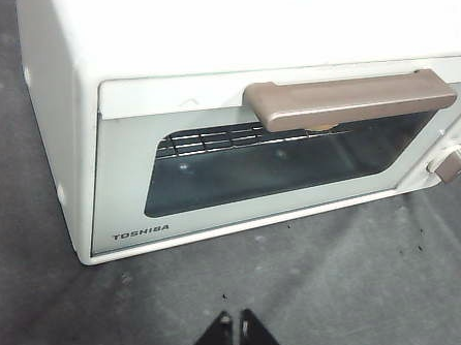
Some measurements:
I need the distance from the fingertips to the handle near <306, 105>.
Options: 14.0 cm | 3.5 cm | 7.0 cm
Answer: 14.0 cm
